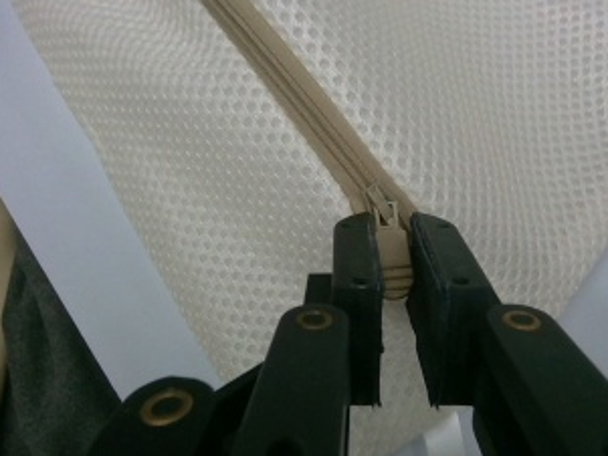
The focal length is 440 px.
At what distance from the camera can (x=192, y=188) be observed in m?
0.144

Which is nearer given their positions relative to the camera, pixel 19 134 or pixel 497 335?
pixel 497 335

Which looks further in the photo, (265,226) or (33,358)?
(33,358)

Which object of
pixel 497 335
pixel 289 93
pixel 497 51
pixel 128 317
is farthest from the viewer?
pixel 128 317

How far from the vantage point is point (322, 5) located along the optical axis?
0.393ft

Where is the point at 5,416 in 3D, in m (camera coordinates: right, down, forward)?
(-0.128, 0.082, 0.205)

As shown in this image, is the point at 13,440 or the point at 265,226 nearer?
the point at 265,226

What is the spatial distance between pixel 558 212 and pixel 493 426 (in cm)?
8.3

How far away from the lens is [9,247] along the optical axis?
216 millimetres

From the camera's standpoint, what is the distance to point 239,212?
0.434 ft

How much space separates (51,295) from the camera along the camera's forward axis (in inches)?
7.77

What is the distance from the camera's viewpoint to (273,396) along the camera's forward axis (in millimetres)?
56

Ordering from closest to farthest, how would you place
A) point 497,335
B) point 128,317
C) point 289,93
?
point 497,335 → point 289,93 → point 128,317

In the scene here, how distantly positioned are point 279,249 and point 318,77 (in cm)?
4.8

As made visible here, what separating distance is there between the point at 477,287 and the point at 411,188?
43 millimetres

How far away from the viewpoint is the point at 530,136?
0.133 meters

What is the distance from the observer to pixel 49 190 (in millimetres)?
187

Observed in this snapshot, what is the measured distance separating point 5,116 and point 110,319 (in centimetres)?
10.3

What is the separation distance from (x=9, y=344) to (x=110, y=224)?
3.04 inches

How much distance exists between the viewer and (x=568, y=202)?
125 millimetres

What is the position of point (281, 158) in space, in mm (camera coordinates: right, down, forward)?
(-6, -19, 118)

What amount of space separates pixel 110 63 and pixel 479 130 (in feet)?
0.418

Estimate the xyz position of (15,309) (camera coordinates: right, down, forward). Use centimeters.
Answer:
(-12.4, 3.5, 20.5)
